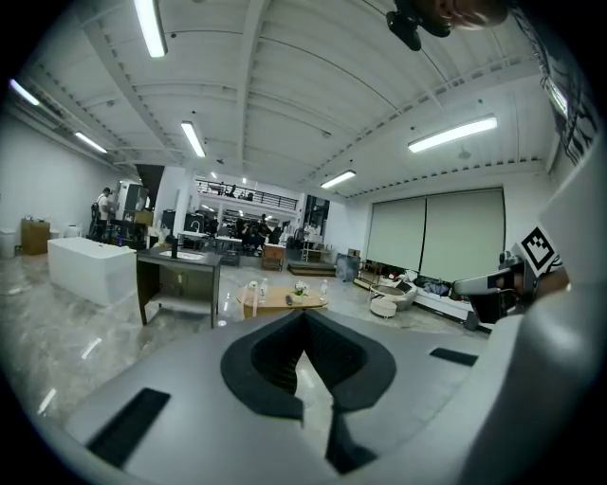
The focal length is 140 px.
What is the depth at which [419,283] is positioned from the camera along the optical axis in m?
2.773

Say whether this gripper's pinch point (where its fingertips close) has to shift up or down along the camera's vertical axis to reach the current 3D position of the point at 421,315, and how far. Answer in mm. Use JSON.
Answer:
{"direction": "down", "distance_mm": 1393}

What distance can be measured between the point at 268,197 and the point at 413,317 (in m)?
7.673

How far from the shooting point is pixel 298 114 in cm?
170.4

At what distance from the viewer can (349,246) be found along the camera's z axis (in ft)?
16.281

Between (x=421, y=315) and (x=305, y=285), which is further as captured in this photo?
(x=421, y=315)

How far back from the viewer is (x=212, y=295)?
115.6 cm

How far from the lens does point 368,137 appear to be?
186.7 cm

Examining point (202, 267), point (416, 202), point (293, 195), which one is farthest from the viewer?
point (293, 195)

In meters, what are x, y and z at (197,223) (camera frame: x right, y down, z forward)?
(-2.970, -0.497, 3.555)

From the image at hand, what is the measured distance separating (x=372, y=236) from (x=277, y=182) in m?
3.457

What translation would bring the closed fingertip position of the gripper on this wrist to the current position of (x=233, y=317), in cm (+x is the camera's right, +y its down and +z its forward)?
(-86.3, 92.0, 146.3)

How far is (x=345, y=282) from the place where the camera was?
13.437 ft

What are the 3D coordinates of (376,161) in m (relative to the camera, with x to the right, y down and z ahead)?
(1.534, -1.643, 2.563)

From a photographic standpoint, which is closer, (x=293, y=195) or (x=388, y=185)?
(x=388, y=185)

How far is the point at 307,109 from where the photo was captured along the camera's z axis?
159.0cm

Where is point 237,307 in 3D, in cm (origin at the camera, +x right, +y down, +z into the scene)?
(-92.0, 96.0, 184.2)

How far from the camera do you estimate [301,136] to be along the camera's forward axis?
2254mm

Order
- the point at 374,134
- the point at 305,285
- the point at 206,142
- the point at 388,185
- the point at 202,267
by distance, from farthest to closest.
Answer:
1. the point at 388,185
2. the point at 206,142
3. the point at 374,134
4. the point at 305,285
5. the point at 202,267

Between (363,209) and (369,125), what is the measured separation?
3.107 metres

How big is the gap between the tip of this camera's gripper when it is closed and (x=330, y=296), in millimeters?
3077

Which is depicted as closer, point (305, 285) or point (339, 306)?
point (305, 285)

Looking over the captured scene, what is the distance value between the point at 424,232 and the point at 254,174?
4854 millimetres

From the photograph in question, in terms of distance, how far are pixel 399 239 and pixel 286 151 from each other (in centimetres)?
356.0

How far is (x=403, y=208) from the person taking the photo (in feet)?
11.060

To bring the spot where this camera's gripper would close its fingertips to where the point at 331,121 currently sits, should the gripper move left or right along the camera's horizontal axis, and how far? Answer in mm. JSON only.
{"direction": "right", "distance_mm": 434}

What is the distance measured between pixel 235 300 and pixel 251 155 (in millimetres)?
3211
